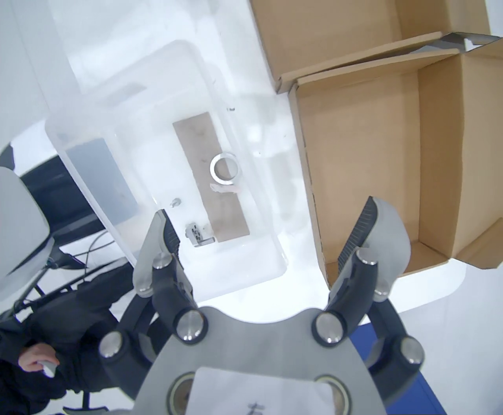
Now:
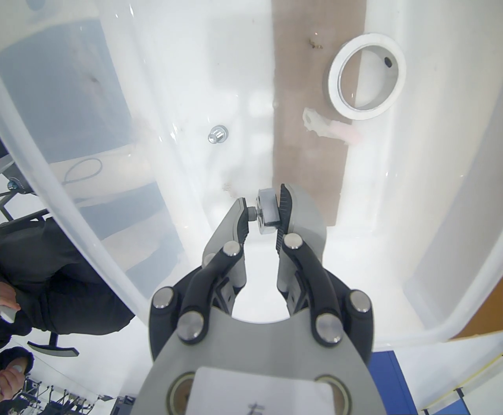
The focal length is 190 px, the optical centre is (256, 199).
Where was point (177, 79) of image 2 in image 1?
[154, 184]
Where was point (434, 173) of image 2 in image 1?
[286, 195]
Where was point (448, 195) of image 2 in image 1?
[303, 204]
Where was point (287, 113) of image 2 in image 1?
[203, 187]
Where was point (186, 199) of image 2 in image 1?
hidden
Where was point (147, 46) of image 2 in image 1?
[140, 175]
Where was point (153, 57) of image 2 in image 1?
[143, 178]
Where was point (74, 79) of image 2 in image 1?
[117, 198]
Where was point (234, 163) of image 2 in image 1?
[187, 213]
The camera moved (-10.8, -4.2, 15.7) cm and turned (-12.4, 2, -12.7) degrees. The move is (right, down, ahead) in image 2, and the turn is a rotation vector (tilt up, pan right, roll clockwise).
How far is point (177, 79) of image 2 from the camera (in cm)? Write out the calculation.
In image 1: (154, 184)
Lens distortion: small
Corrected for the turn = (154, 184) rotated by (12.4, -2, 12.7) degrees = (150, 116)
Shift in y = 116 - 79 = 37 px
Pixels from centre = 116 - 199 = -83 px
Depth = (focal length * move down - pixels from centre * move ahead) / shift = (190 * (-4.2) - (-83) * 15.7) / 37 = (-798 - (-1303.1)) / 37 = 505.1 / 37 = 13.7 cm
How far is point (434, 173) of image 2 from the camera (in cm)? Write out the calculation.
In image 1: (286, 195)
Lens distortion: too large to triangulate
Estimated depth: about 16.1 cm
